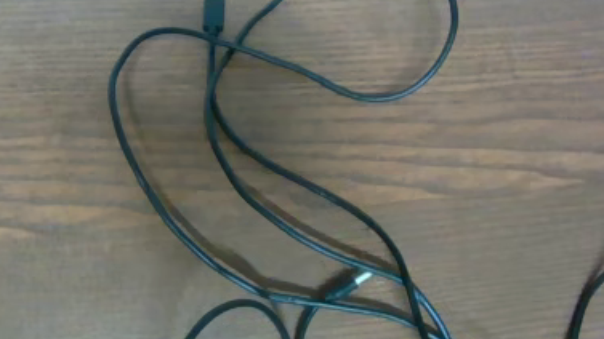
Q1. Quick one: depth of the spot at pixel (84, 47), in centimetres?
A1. Approximately 35.7 cm.

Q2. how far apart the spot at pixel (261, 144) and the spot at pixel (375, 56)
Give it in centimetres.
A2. They're about 11.1 cm apart.

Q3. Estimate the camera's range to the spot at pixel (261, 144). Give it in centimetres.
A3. Looks like 35.7 cm.

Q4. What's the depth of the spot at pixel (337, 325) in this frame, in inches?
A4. It's 12.8 in away.

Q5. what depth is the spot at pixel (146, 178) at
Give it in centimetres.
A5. The camera is 33.4 cm from the spot at pixel (146, 178).

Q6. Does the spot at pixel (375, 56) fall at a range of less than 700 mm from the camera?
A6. Yep.

